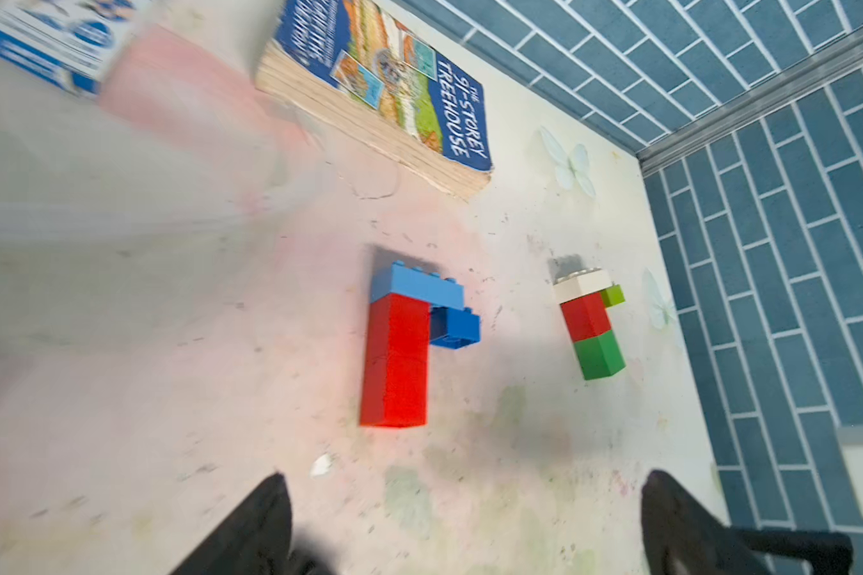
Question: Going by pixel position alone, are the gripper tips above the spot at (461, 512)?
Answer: Yes.

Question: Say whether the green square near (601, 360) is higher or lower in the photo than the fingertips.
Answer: Higher.

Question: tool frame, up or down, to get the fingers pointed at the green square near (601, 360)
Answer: Down.

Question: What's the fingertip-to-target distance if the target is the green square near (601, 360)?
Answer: 36.1 cm.

